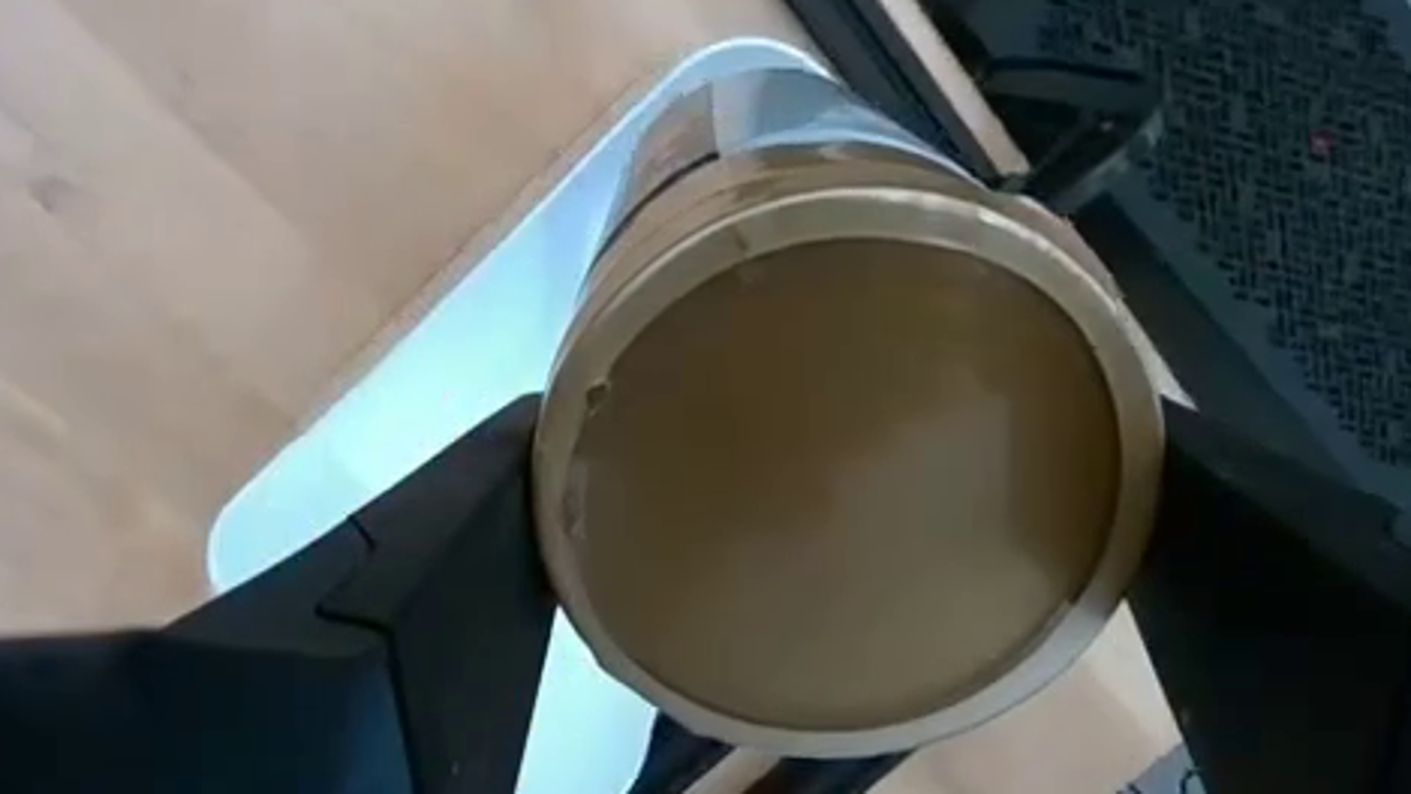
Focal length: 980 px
Operator: How much is the width of the round tan-topped tub at column 837, row 458? (in inches)
Robot: 2.2
